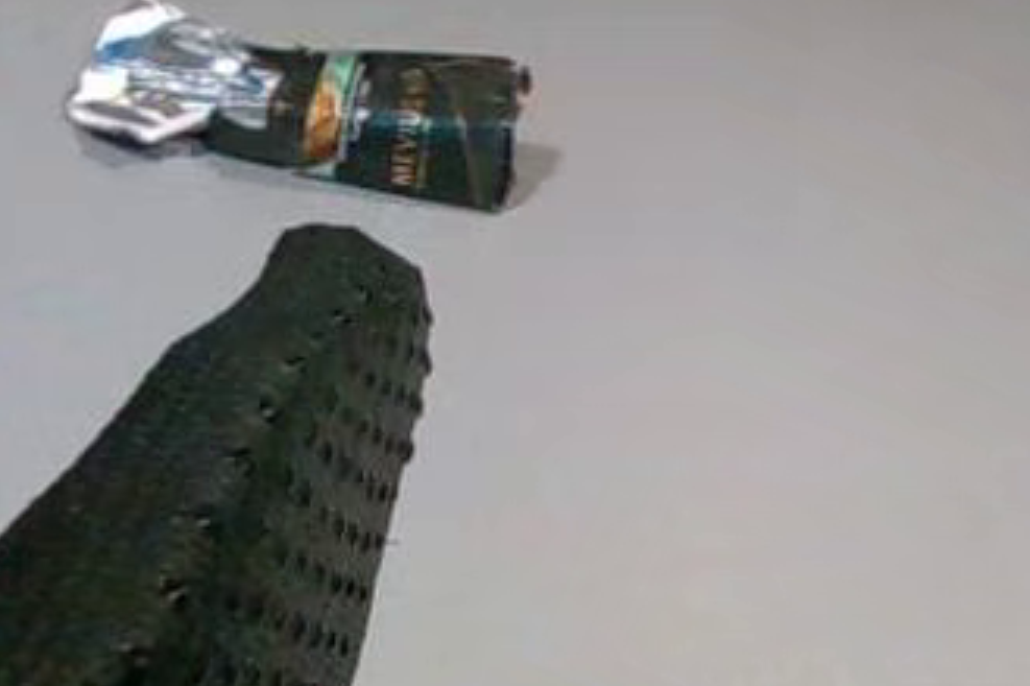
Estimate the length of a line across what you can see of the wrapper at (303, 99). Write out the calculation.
Physical size ≈ 12.5 cm
Opposite edges: (93, 62), (512, 137)
Size in pixels = √((512 − 93)² + (137 − 62)²) = 426 px
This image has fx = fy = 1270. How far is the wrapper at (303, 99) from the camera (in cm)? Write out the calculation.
Depth = focal length × physical size / size in pixels = 1270 × 12.5 / 426 = 37.3 cm
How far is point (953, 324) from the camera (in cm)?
36.1
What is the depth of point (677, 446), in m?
0.29
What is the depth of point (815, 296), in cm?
35.9
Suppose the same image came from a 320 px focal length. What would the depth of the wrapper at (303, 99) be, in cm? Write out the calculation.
Depth = focal length × physical size / size in pixels = 320 × 12.5 / 426 = 9.4 cm
